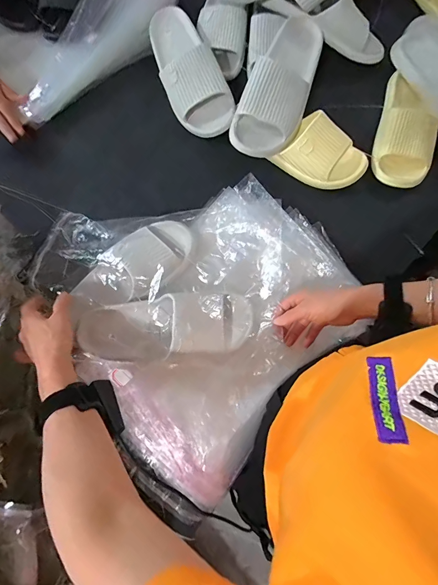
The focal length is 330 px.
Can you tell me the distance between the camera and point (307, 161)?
0.589 metres

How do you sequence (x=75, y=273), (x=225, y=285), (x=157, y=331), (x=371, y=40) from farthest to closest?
(x=371, y=40) > (x=75, y=273) > (x=225, y=285) > (x=157, y=331)

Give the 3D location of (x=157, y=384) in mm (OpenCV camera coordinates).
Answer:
(-90, 136, 480)

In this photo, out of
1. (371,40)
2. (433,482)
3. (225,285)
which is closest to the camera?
(433,482)

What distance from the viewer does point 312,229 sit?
0.544 metres

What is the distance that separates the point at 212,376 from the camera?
482 mm

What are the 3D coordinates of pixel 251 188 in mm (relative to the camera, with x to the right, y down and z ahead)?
(55, -173, 544)

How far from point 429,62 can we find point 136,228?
65.4 centimetres

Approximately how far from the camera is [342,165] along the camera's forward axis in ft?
1.980

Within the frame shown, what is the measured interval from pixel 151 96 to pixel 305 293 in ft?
1.719

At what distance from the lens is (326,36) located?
648 mm

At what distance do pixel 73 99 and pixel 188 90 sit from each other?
0.233 meters

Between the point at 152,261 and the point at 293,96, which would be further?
the point at 293,96

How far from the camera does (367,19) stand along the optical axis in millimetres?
689

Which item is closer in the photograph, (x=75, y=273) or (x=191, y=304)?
(x=191, y=304)

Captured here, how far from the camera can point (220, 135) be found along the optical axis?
2.087 ft

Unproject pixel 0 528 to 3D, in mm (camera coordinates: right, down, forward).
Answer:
(-218, 236, 326)

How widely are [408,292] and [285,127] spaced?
0.373 metres

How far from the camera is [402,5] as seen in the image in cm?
75.1

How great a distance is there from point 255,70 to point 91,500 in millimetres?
638

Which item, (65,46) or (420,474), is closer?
(420,474)

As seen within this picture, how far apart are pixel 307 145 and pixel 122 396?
521 millimetres

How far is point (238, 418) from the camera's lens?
0.479 meters
